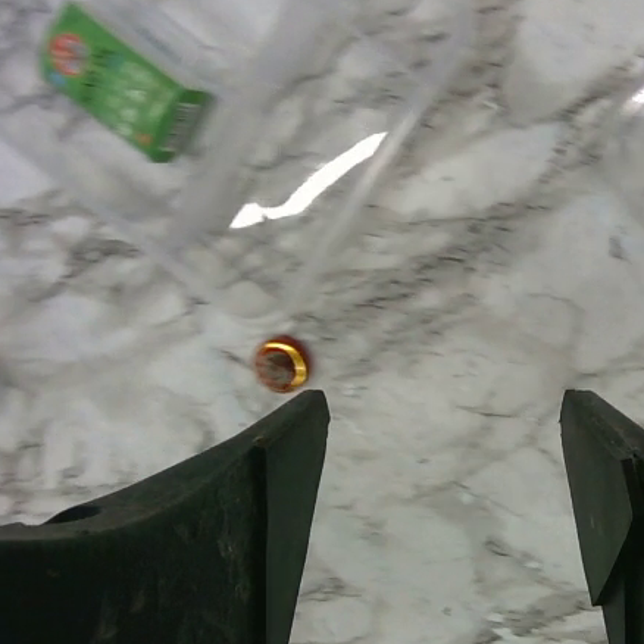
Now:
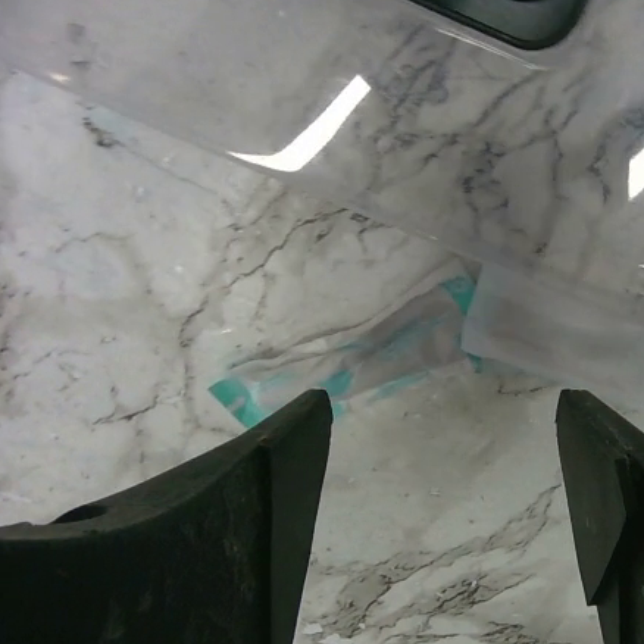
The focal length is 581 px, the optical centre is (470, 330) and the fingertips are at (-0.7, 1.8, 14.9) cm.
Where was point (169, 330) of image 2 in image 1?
[562, 375]
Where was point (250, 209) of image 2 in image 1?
out of view
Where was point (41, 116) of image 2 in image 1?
[588, 222]
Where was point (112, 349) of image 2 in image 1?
[513, 368]
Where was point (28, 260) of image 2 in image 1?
[505, 291]
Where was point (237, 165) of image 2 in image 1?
out of view
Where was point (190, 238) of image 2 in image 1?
[624, 331]
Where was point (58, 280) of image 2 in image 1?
[514, 311]
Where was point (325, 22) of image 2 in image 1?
out of view
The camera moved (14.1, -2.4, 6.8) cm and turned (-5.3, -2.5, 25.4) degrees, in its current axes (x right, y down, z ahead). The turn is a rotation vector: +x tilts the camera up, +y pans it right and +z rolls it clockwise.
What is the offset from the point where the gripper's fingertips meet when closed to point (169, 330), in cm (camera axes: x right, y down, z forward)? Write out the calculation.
Match in image 1: (562, 375)
Lens distortion: small
With the camera's turn undone = (562, 375) rotated by (5.3, 2.5, -25.4) degrees = (586, 273)
Disparity in x = 586 − 169 = 417 px
Pixels from centre = 586 − 470 = 116 px
Depth = (focal length × move right − pixels from centre × move ahead) / disparity = (581 × 14.1 − 116 × 6.8) / 417 = (8192.1 − 788.8) / 417 = 7403.3 / 417 = 17.8 cm
Right of the camera = (x − centre x) × depth / focal length = (169 − 470) × 17.8 / 581 = -9.2 cm
Down from the camera = (y − centre y) × depth / focal length = (330 − 330) × 17.8 / 581 = 0.0 cm
From the fingertips = (right, down, depth) − fingertips = (-9.2, 0.0, 17.8) − (-0.7, 1.8, 14.9) = (-8.5, -1.8, 2.9) cm
Would closing now pinch that exact spot? no
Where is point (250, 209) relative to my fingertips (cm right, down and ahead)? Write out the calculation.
Match in image 1: out of view, so can't triangulate
Estimated depth ≈ 15.7 cm
Right of the camera = (x − centre x) × depth / focal length = (250 − 470) × 15.7 / 581 = -5.9 cm
Down from the camera = (y − centre y) × depth / focal length = (209 − 330) × 15.7 / 581 = -3.3 cm
From the fingertips = (right, down, depth) − fingertips = (-5.9, -3.3, 15.7) − (-0.7, 1.8, 14.9) = (-5.2, -5.1, 0.8) cm
Would closing now pinch that exact spot? no
